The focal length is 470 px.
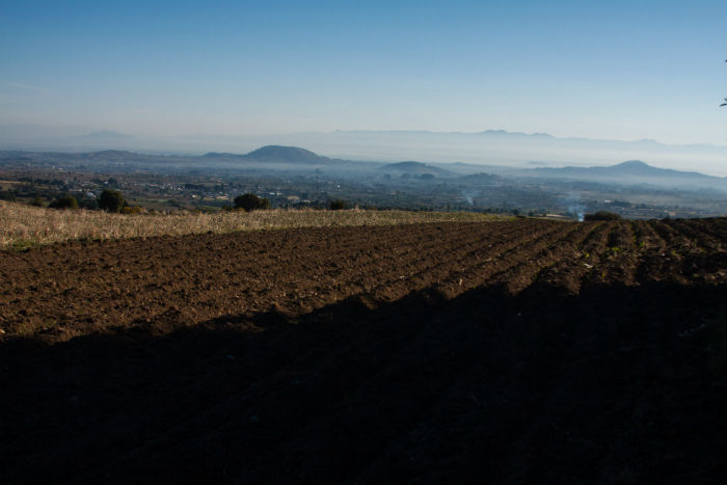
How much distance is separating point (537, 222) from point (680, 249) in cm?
1851

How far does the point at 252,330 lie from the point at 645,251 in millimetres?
15842

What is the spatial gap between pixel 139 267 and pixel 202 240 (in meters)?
5.90

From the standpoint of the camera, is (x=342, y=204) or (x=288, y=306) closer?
(x=288, y=306)

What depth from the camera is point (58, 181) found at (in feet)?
256

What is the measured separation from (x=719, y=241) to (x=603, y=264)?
936cm

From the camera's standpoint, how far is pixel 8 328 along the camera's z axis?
7.82 m

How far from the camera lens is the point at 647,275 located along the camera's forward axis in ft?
42.0

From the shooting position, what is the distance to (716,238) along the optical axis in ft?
70.2

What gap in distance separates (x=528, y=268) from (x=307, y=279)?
659 centimetres

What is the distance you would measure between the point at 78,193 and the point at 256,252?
52553 millimetres

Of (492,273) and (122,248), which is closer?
(492,273)

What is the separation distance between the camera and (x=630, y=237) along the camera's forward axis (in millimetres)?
22984

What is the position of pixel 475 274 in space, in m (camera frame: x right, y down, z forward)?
(3.16, 0.91, 13.16)

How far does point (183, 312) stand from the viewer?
355 inches

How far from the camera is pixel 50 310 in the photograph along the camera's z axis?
8930 millimetres

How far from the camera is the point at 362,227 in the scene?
87.0 feet

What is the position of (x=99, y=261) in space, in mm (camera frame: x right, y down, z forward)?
(-7838, 554, 13812)

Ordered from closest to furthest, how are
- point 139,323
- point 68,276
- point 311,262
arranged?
point 139,323
point 68,276
point 311,262

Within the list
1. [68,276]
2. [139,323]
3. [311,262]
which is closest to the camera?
[139,323]

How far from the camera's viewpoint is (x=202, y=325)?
27.6 ft

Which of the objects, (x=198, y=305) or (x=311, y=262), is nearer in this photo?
(x=198, y=305)

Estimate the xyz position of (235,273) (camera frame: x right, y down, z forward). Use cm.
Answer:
(-353, 86, 1282)
